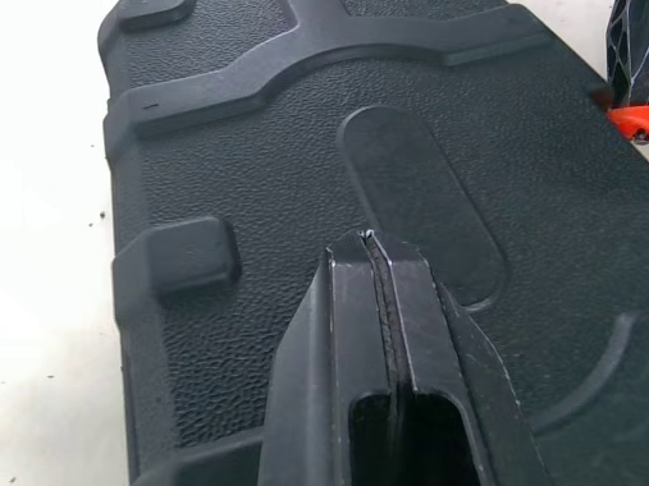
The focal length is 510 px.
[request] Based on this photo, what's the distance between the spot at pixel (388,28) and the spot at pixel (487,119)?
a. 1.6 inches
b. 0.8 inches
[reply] a. 1.6 inches
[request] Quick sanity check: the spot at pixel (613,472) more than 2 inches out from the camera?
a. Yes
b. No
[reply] a. Yes
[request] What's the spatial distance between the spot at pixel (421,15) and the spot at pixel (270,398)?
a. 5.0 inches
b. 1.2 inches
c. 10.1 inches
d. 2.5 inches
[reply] a. 5.0 inches
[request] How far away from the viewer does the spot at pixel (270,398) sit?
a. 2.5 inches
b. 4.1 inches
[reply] a. 2.5 inches
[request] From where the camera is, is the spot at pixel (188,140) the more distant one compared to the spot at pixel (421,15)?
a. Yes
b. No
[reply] b. No
